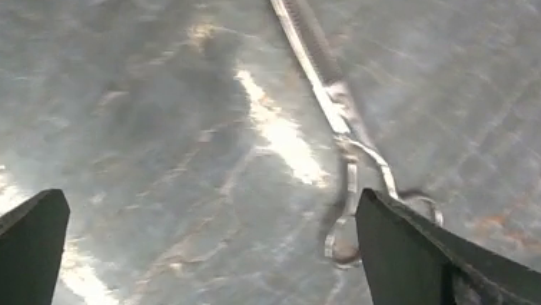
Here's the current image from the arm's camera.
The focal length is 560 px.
Input: How far forward is the silver scissors, measured from the fingertips along where the gripper points, in centimetres? Roughly is fine. Write numbers in words.
Output: ten centimetres
Input: Estimate how far the silver scissors sits to the left or right of the gripper tips. Answer in centimetres. Roughly is fine. Write numbers in words.
Output: right by four centimetres
